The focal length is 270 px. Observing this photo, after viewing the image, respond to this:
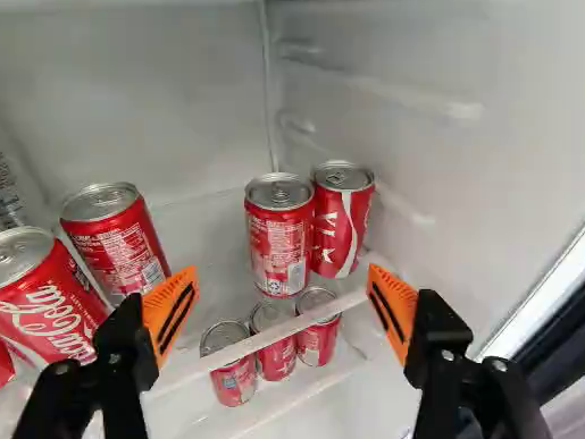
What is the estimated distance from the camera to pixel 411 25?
0.617ft

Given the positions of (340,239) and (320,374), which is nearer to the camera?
(340,239)

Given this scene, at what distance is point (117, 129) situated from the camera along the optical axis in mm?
324

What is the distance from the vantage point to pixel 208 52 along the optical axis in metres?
0.330

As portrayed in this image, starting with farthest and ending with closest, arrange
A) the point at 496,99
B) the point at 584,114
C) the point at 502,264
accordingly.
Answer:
the point at 502,264 > the point at 496,99 > the point at 584,114

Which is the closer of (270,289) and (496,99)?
(496,99)

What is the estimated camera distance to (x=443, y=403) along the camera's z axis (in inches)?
3.81

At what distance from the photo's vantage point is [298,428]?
0.467 m

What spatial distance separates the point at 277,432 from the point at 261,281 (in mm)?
376

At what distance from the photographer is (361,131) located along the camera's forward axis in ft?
0.856

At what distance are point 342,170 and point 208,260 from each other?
290 millimetres

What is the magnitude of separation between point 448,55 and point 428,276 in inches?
6.64

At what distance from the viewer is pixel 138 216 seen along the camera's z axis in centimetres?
20.1

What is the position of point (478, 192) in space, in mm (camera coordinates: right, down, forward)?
(122, -18, 182)

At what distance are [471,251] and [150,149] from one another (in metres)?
0.372

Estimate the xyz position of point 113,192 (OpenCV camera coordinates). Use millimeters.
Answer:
(-140, -21, 206)

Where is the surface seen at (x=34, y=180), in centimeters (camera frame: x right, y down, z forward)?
(-30.1, -4.5, 30.0)

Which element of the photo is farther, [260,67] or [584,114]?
[260,67]

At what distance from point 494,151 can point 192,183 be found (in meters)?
0.361

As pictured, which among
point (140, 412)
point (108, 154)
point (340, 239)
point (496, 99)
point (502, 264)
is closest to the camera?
point (140, 412)

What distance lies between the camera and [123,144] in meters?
0.335

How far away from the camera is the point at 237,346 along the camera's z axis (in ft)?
0.703

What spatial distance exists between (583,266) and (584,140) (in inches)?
2.88
